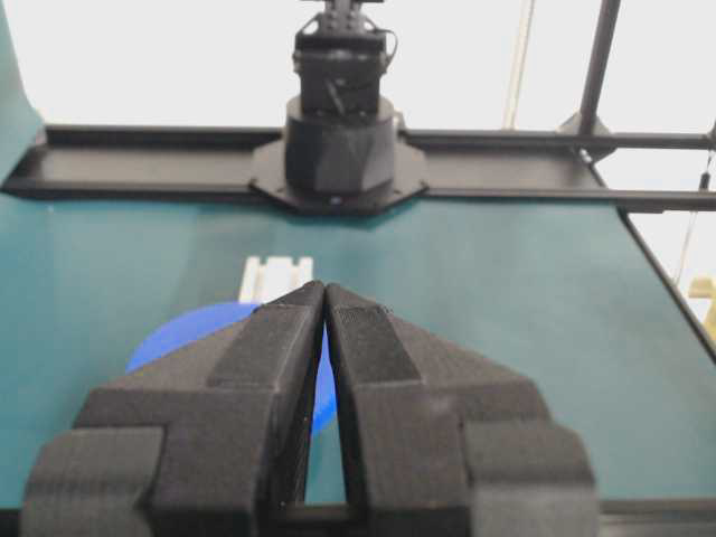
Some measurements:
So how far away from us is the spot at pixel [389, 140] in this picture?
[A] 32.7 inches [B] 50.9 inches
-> A
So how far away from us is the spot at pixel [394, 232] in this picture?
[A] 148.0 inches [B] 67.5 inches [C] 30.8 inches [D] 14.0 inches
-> C
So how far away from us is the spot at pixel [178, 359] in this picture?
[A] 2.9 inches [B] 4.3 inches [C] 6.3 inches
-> B
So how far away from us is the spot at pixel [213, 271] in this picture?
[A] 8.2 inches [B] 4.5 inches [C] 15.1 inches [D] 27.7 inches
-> D
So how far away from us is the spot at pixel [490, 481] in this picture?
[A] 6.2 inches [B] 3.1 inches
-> B
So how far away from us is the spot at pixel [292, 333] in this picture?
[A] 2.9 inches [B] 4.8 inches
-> B
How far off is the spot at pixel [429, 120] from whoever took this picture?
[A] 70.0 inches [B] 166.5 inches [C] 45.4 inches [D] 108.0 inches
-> C
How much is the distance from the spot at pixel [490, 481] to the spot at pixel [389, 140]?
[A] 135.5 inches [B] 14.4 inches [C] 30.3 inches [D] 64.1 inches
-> C
